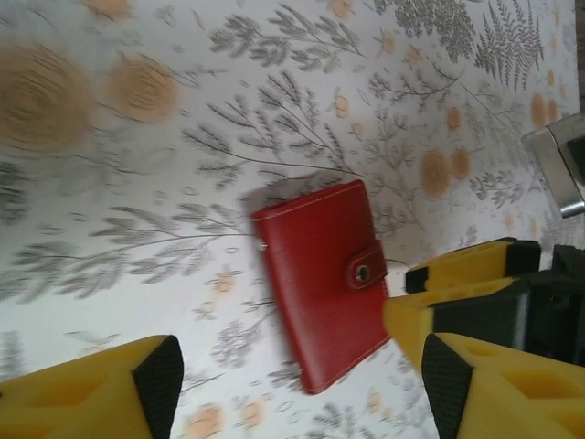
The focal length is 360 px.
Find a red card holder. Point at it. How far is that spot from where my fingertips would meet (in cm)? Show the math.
Where the fingertips would meet: pixel (302, 350), depth ≈ 9.4 cm
Red card holder: pixel (324, 256), depth ≈ 19.5 cm
Forward = object depth - fingertip depth = 19.5 - 9.4 = 10.1 cm
Right of the fingertips ≈ 1.4 cm
Down from the fingertips ≈ -1.4 cm
Distance = √(forward² + right² + down²) = √(10.1² + 1.4² + (-1.4)²) = 10.3 cm
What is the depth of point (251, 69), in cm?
18.9
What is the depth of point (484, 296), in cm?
14.6
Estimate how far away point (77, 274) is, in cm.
14.4
